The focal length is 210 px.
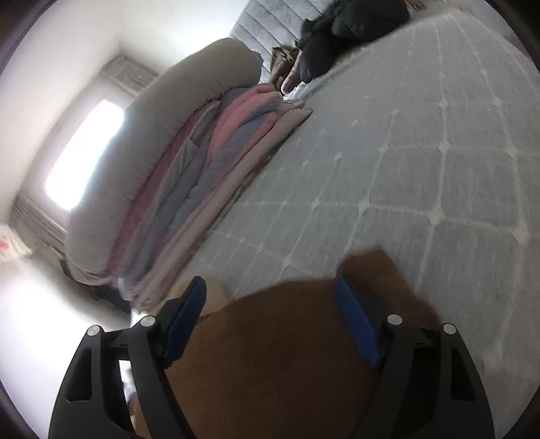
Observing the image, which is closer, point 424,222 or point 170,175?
point 424,222

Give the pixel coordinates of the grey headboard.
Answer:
(270, 24)

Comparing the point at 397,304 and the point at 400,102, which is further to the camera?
the point at 400,102

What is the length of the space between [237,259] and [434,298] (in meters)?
0.280

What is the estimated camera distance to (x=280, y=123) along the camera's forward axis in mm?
454

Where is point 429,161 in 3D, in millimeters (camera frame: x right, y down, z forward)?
(138, -56, 136)

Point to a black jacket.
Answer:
(337, 30)

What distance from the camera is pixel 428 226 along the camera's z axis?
0.115 m

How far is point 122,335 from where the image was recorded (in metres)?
0.063

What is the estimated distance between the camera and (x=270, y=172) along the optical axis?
0.428m

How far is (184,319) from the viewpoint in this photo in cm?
8.6

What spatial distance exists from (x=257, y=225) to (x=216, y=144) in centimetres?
26.8

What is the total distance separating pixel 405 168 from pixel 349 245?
9.0 centimetres

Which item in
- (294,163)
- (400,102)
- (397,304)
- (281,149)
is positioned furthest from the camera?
(281,149)

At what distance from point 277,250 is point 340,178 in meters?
0.116

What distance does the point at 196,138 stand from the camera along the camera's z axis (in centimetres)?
46.4

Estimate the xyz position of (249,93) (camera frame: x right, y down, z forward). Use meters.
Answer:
(-0.050, -0.317, 0.424)

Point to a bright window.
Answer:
[84, 155]

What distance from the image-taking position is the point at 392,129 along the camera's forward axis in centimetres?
19.6

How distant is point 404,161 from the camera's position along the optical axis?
0.161m
